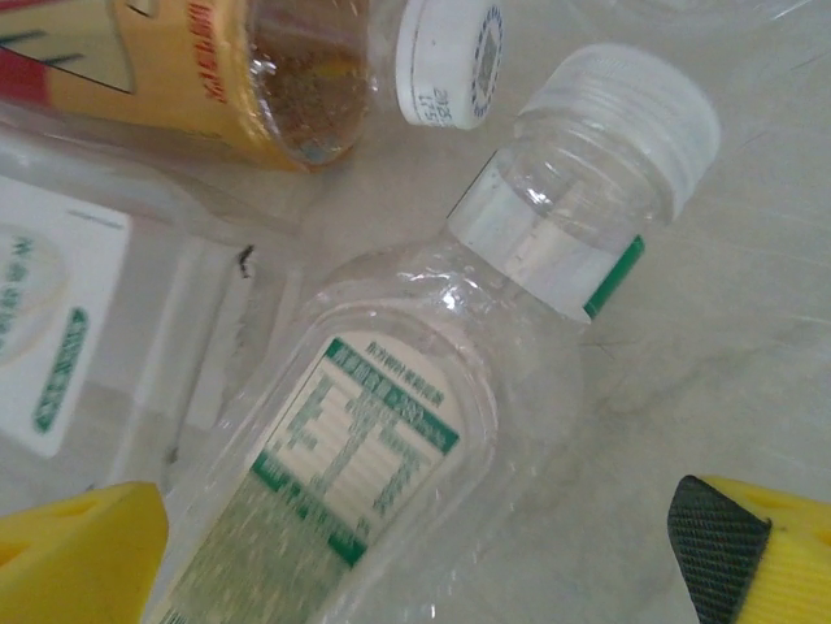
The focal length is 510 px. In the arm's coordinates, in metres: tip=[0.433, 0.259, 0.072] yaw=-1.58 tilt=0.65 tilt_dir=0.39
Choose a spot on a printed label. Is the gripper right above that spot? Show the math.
Printed label: at (61, 243)
Spot straight below the gripper: (417, 506)
Error right in the image ~ -0.090 m
Error up in the image ~ 0.057 m
Image right, in the arm's axes = (cos(yaw), sin(yaw)) = (cos(-1.58), sin(-1.58)) = (-0.009, -1.000)
Image up, in the arm's axes = (-sin(yaw), cos(yaw)) = (1.000, -0.009)
Move = error right * image right + error up * image up = -0.090 * (-0.009, -1.000) + 0.057 * (1.000, -0.009) = (0.058, 0.089) m
Target = tip + move = (0.433, 0.259) + (0.058, 0.089) = (0.491, 0.348) m
Distance to move = sqrt(0.058**2 + 0.089**2) = 0.106 m
Lined up (within 0.02 m)? 0.106 >= 0.02, so no
